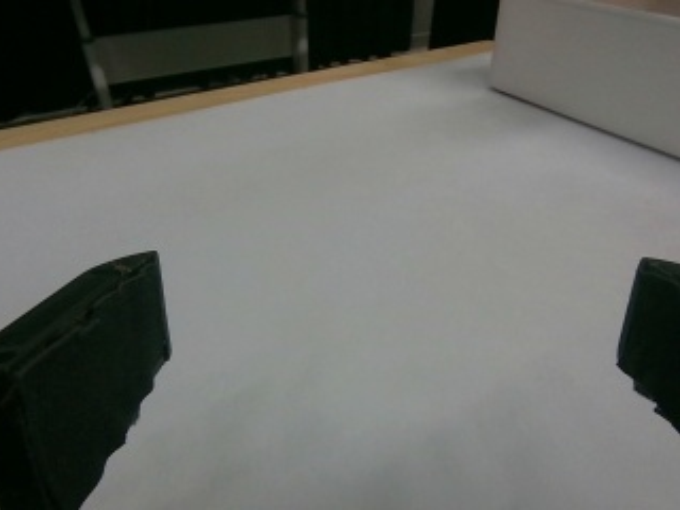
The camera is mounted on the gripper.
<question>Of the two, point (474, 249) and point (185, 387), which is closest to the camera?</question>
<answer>point (185, 387)</answer>
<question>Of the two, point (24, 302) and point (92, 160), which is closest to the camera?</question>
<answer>point (24, 302)</answer>
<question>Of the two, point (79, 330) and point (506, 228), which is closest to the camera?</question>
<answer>point (79, 330)</answer>
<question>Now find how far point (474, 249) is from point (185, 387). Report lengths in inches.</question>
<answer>6.6</answer>
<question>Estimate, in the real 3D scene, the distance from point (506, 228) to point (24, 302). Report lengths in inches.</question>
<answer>10.3</answer>
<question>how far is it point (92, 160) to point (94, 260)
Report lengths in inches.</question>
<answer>4.9</answer>
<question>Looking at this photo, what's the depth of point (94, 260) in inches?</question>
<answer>9.8</answer>
